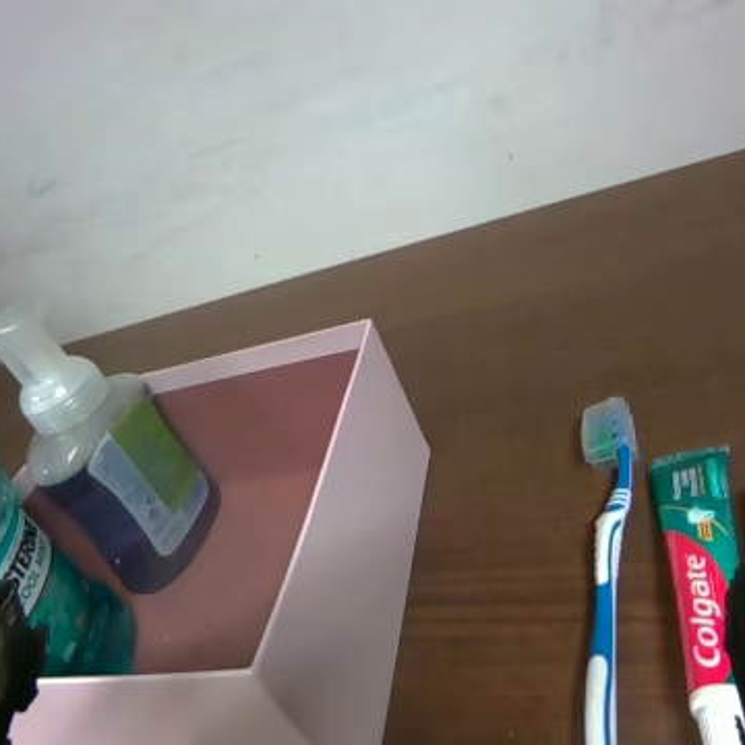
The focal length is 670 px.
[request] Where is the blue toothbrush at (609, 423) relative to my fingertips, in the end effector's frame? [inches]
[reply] right: 4.9 / down: 3.4 / forward: 8.4
